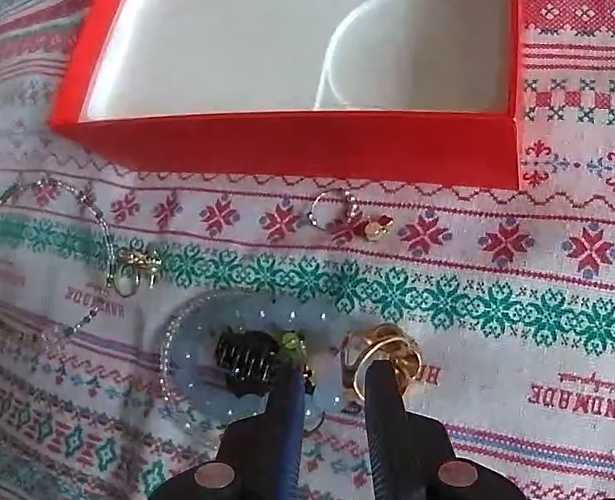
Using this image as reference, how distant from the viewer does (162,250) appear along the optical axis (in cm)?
21.7

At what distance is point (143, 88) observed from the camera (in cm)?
19.8

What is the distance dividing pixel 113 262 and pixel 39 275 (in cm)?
5.2

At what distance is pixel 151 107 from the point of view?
194 mm

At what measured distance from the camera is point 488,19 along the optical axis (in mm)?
140

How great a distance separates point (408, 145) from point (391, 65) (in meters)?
0.031

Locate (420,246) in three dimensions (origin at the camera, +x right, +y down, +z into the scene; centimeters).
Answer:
(3.9, -0.1, 17.3)

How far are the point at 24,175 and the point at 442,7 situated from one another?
0.771 ft

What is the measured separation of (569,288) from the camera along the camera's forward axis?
14.8cm

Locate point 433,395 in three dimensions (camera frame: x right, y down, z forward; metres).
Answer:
(0.041, 0.048, 0.161)

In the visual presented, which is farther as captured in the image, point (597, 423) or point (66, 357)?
point (66, 357)

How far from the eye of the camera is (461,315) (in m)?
0.162

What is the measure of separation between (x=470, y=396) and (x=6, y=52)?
0.352 m

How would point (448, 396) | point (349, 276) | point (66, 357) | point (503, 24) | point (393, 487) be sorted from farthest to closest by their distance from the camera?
point (66, 357)
point (349, 276)
point (448, 396)
point (503, 24)
point (393, 487)

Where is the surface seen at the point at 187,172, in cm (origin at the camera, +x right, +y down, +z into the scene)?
(-5.4, -3.5, 22.5)

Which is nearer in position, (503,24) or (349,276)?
(503,24)

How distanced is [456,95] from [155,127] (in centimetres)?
10.1

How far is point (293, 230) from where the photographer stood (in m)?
0.195

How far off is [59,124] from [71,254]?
0.077 meters

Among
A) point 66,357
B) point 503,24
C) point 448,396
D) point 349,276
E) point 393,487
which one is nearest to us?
point 393,487

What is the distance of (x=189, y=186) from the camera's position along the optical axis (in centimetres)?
22.2

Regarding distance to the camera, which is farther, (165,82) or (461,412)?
(165,82)

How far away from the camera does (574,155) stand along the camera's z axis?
16.0cm
